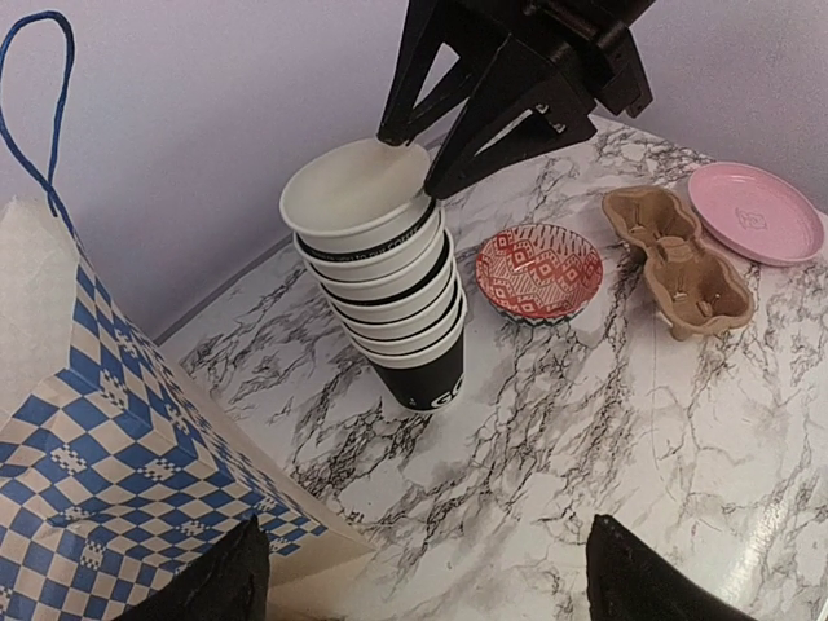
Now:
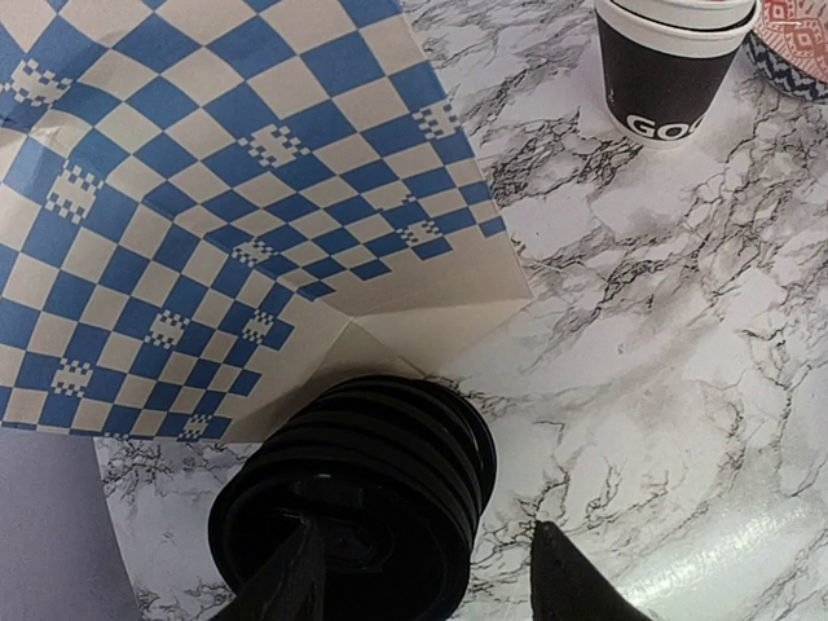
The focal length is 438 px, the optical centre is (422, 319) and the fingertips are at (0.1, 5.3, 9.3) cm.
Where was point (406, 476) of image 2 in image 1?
out of view
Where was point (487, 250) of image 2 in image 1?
[323, 540]
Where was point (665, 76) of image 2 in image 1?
[417, 379]
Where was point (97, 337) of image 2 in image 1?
out of view
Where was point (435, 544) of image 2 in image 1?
out of view
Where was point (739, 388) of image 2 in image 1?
[549, 559]
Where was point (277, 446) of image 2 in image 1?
out of view
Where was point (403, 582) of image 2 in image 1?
out of view
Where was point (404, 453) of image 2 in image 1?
out of view
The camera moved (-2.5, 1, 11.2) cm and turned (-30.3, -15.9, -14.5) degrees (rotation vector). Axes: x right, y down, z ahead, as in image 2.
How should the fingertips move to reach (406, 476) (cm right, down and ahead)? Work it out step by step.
In image 1: out of view, so can't triangulate
Depth by eye: about 12.1 cm
Right of the camera: about -0.4 cm
Down from the camera: about 4.5 cm
Offset = (right, down, depth) - fingertips = (-0.4, 4.5, 12.1) - (0.1, 5.3, 9.3) = (-0.5, -0.8, 2.8) cm
Between the fingers? no
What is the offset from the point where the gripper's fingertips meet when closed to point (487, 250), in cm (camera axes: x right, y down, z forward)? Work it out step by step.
In image 1: (323, 540)
Lens distortion: too large to triangulate
Depth by eye: about 15.6 cm
Right of the camera = (x - centre x) * depth / focal length = (487 - 422) * 15.6 / 438 = 2.3 cm
Down from the camera = (y - centre y) * depth / focal length = (250 - 319) * 15.6 / 438 = -2.5 cm
Offset = (right, down, depth) - fingertips = (2.3, -2.5, 15.6) - (0.1, 5.3, 9.3) = (2.2, -7.8, 6.3) cm
Between the fingers? no
